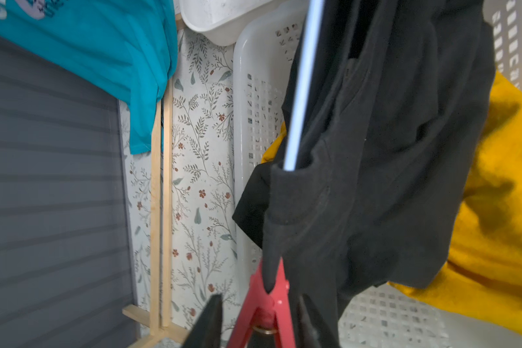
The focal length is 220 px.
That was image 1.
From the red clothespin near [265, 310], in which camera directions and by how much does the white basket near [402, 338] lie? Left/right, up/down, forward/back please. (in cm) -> right 14.1 cm; down 9.8 cm; forward 13.0 cm
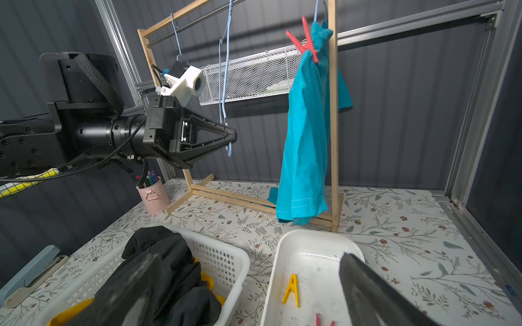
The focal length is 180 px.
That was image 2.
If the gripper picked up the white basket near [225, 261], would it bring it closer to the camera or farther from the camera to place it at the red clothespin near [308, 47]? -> closer
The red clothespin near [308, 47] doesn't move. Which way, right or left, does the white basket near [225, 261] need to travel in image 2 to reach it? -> right
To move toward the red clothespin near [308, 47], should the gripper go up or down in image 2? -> up
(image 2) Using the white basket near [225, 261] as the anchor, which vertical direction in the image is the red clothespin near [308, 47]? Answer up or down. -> up
